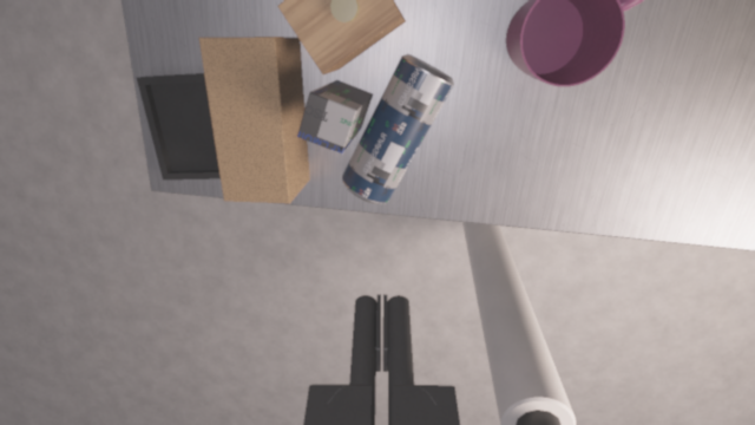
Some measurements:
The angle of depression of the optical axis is 67 deg.
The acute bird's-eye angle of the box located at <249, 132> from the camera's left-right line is 90 deg.
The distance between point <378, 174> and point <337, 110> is 8.7 cm.
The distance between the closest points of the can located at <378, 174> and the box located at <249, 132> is 4.0 cm.
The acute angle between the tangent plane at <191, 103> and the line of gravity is 90 deg.
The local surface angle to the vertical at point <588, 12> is 3 deg.
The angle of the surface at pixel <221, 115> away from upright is 90 deg.
